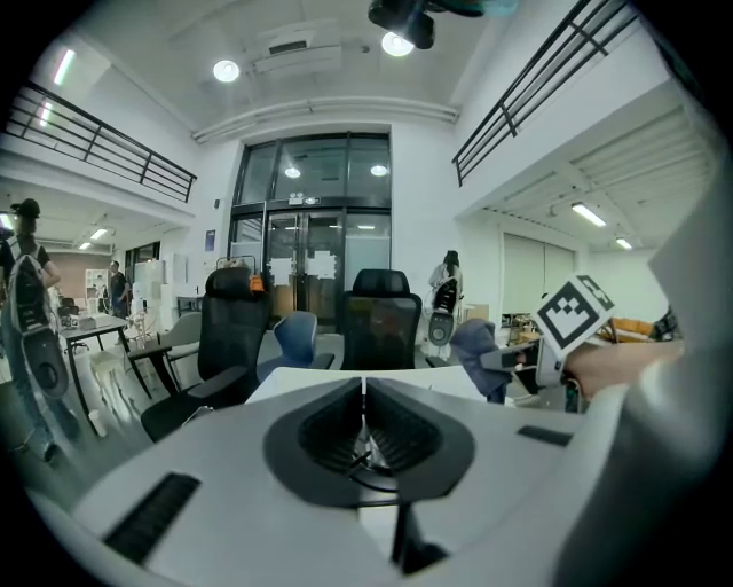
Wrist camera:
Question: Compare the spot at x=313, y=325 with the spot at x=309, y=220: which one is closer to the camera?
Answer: The spot at x=313, y=325

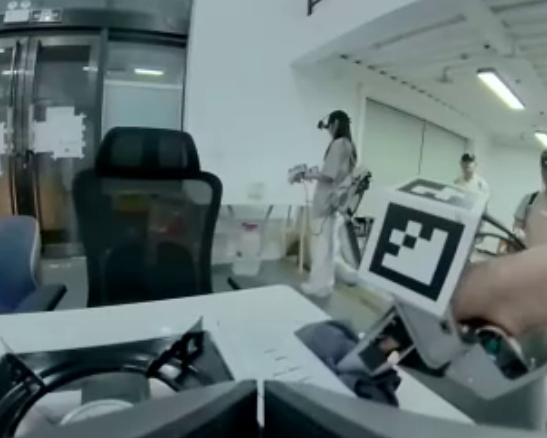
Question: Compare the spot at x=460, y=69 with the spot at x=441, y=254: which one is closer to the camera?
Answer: The spot at x=441, y=254

